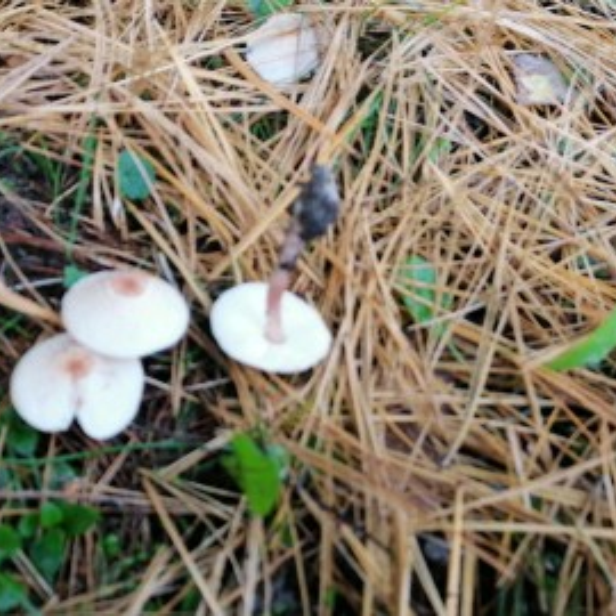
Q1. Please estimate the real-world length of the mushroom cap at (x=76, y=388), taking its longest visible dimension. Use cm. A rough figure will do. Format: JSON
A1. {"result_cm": 3}

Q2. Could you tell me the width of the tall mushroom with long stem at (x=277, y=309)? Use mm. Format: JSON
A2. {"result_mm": 26}

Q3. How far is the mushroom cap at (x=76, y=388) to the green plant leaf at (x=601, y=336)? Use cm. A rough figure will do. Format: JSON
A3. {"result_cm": 13}

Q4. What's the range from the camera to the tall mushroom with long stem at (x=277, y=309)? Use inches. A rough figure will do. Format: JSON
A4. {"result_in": 14}

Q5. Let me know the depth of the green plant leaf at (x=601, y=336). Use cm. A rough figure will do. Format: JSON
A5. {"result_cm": 36}

